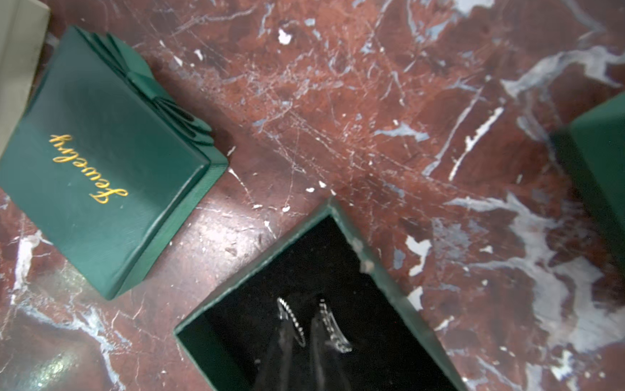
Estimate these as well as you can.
**Question:** Checking: how far is the point at [498, 308] from my camera right now? Give it in centimeters. Number only.
**Answer:** 11.3

**Question:** What's the depth of the point at [564, 10] in this frame? Give it in centimeters. Number only.
**Answer:** 9.7

**Question:** Not the pixel distance, the real one: how far is the point at [564, 10] from the point at [318, 3]? Give it in centimeters. Number only.
**Answer:** 9.5

